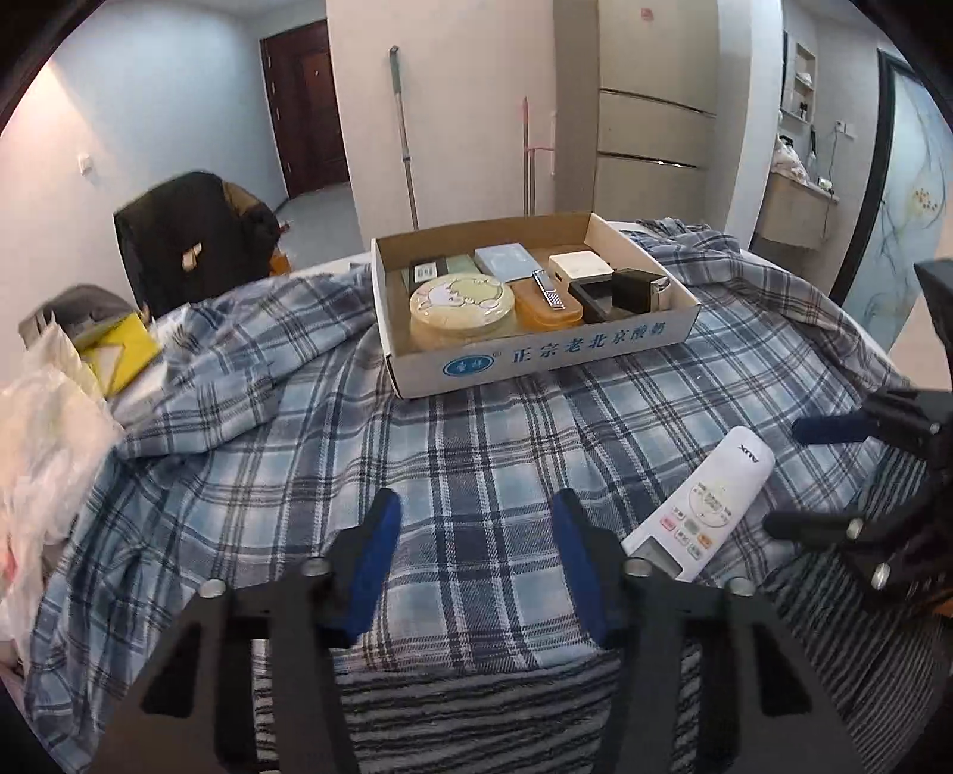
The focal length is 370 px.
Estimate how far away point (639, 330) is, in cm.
24.2
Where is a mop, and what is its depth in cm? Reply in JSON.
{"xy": [403, 137], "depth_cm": 122.7}
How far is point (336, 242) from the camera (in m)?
2.236
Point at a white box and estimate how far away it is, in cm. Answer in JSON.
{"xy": [581, 265], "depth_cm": 30.9}
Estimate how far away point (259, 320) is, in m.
0.278
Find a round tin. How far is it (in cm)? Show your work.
Pixel: (462, 304)
Edges: (411, 317), (513, 298)
Size in the image = sqrt((513 - 411)^2 + (317 - 298)^2) = 104 px
Physical size: about 6.6 cm
Depth = focal length * physical size / size in the image = 370 * 6.6 / 104 = 23.5 cm
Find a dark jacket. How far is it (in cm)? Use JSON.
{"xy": [191, 233], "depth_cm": 90.5}
